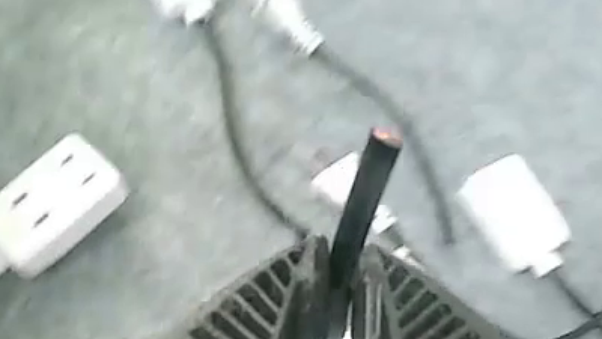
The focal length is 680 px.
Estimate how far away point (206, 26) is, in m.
0.40
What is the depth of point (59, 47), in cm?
36.9
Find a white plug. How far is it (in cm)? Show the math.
Pixel: (42, 213)
Endpoints: (13, 179), (72, 246)
Span in pixels = √((72 − 13)² + (246 − 179)²) = 89 px
Physical span ≈ 3.8 cm
Depth = focal length × physical span / span in pixels = 680 × 3.8 / 89 = 29.0 cm
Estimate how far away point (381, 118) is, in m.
0.39
